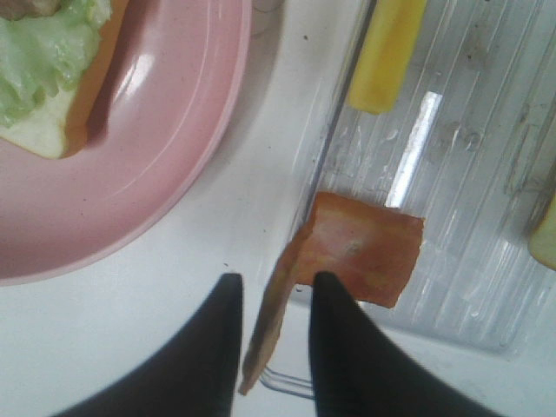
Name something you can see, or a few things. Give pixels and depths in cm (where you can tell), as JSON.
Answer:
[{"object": "pink plate", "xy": [175, 130], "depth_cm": 17.2}, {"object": "clear plastic tray", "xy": [452, 174]}, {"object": "lettuce", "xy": [43, 52], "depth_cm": 14.4}, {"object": "brown-red toy bacon strip", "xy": [365, 252], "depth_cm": 18.4}]

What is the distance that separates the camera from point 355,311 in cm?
9.6

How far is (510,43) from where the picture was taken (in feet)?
0.573

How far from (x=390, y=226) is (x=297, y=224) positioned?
1.55 inches

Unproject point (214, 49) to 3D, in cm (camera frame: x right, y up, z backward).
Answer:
(-2.3, 5.2, -15.9)

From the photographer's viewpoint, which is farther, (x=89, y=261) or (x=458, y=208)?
(x=458, y=208)

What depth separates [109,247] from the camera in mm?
161

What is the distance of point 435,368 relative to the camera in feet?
0.691

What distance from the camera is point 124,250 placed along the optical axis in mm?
192

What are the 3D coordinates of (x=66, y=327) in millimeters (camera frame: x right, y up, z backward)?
(-97, -62, -201)

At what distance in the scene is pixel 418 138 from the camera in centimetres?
18.3

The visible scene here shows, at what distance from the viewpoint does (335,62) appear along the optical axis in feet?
0.573

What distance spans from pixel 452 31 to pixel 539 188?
7.7 centimetres

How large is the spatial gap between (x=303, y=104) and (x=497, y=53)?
80 mm

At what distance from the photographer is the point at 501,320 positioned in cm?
20.5

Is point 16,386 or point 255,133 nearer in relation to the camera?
point 255,133

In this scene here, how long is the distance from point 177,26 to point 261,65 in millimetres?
35

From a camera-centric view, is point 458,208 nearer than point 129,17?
No
